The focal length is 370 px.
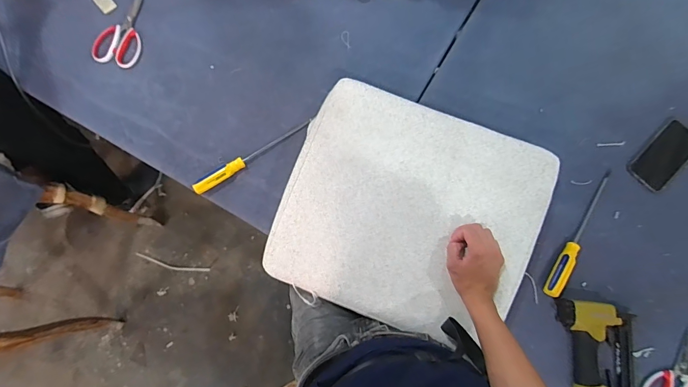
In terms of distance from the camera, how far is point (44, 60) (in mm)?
886

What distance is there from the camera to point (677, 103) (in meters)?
0.812

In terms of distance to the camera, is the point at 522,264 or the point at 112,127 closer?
the point at 522,264

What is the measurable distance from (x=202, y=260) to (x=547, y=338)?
4.471 ft

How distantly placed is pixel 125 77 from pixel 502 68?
2.875 feet

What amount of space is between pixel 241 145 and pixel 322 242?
29.5cm

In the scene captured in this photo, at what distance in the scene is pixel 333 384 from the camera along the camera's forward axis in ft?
1.704

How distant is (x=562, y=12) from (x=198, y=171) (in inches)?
37.05

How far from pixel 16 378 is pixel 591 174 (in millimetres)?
2219

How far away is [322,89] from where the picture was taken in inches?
33.01

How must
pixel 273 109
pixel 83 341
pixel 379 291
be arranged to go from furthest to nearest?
pixel 83 341 > pixel 273 109 > pixel 379 291

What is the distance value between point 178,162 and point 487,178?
0.657 meters

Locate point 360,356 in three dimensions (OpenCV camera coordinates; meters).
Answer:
(0.025, 0.244, 0.539)

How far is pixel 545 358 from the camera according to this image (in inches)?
27.93

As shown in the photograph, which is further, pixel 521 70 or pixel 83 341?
pixel 83 341

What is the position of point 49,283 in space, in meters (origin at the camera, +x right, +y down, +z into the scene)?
(-1.316, 0.404, 1.653)

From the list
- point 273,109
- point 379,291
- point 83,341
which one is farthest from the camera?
point 83,341

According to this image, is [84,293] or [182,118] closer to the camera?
[182,118]

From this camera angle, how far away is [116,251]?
5.382 feet

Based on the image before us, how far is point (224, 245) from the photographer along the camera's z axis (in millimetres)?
1624

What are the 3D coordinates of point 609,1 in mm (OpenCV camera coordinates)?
(623, -449, 865)

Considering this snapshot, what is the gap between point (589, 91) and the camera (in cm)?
80.7

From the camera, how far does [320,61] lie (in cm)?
85.3
